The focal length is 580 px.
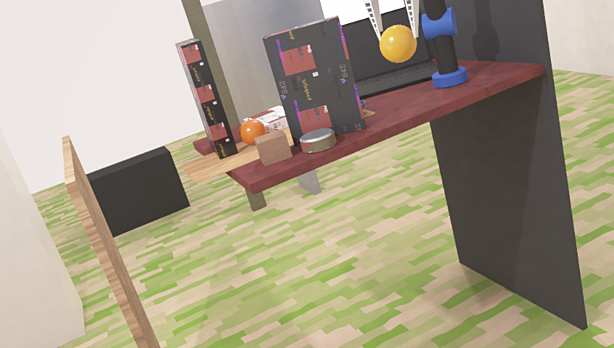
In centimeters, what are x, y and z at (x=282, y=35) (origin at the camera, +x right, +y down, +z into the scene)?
(-5.9, -32.7, 138.0)

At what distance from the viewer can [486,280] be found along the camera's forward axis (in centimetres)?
222.8

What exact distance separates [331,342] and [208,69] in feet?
3.761

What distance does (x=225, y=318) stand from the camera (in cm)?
249.2

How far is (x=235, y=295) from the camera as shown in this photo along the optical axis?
8.712 ft

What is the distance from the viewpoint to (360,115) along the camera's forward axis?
1.440m

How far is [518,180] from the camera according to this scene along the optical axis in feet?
6.040

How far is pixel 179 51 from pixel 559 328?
4.762ft

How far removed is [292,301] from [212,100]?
1.226 m

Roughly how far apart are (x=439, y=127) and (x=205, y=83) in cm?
99.3

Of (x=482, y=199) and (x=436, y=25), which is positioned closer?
(x=436, y=25)

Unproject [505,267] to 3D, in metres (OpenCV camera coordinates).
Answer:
(0.715, 0.335, 2.094)

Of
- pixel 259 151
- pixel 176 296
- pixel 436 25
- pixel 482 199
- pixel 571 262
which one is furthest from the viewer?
pixel 176 296

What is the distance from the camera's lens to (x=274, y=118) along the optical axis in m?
1.690

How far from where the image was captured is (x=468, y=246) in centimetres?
228.1

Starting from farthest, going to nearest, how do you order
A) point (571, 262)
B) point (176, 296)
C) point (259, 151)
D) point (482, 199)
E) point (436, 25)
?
point (176, 296), point (482, 199), point (571, 262), point (436, 25), point (259, 151)

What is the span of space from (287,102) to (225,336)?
1281mm

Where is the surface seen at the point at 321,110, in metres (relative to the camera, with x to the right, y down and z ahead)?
(0.035, -0.157, 1.439)

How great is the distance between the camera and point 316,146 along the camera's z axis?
1369mm

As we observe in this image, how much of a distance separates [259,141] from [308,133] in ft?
0.414

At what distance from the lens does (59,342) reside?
265.3 centimetres

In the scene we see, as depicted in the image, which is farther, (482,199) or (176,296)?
(176,296)

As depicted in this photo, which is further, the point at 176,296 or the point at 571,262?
the point at 176,296
